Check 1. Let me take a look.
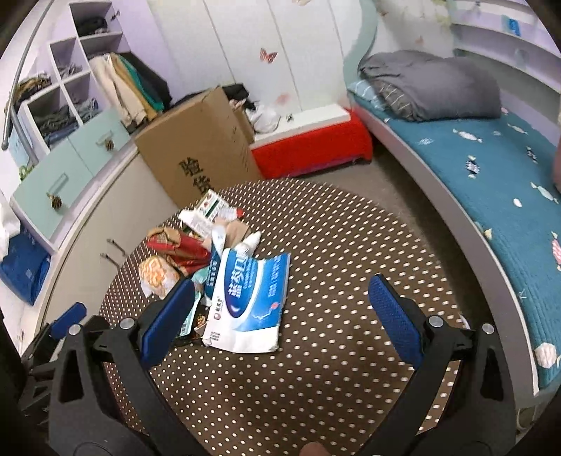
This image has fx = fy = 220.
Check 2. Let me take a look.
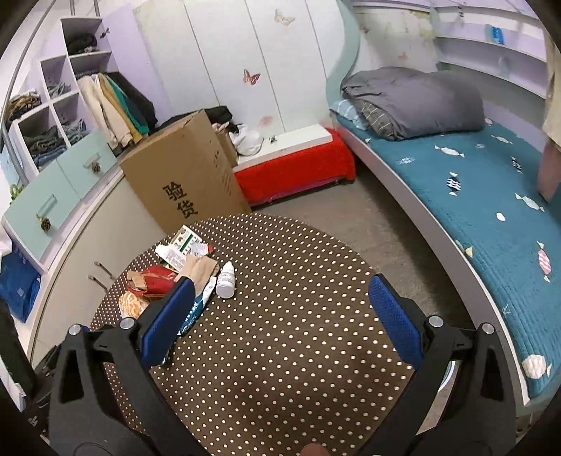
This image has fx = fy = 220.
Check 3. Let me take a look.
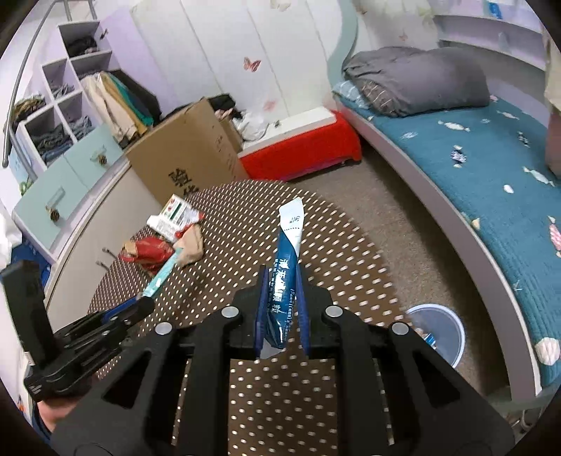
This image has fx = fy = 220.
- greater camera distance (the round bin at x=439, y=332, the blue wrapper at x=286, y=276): round bin
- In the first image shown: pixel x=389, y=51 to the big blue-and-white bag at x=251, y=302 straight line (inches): 70.9
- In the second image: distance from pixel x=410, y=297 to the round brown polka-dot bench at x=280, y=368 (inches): 34.4
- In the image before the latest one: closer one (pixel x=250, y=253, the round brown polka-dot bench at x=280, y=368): round brown polka-dot bench at x=280, y=368
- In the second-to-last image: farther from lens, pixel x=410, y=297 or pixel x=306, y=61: pixel x=306, y=61
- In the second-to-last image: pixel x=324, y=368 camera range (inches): 6.8
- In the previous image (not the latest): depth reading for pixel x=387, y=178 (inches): 36.9
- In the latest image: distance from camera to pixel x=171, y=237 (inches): 13.0
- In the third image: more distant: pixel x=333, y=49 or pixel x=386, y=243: pixel x=333, y=49
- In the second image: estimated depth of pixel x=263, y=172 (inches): 53.5
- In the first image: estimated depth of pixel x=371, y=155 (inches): 54.4
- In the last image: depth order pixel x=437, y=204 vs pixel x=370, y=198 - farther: pixel x=370, y=198
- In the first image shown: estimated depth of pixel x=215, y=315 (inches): 7.7
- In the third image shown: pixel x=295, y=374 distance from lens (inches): 5.6
